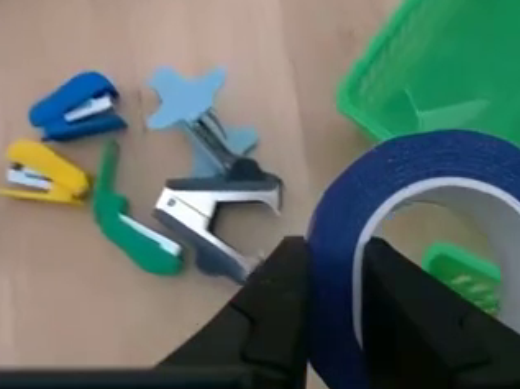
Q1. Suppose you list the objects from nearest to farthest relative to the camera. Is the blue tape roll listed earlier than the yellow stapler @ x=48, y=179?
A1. yes

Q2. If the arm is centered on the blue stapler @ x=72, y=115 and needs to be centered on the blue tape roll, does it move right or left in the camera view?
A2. right

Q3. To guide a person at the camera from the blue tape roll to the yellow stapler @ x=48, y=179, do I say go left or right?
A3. left

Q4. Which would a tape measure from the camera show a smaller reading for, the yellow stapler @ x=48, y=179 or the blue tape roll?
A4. the blue tape roll

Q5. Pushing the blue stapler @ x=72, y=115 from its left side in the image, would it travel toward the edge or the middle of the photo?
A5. the middle

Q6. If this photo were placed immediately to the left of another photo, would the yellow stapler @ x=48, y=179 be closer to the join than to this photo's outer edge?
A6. no

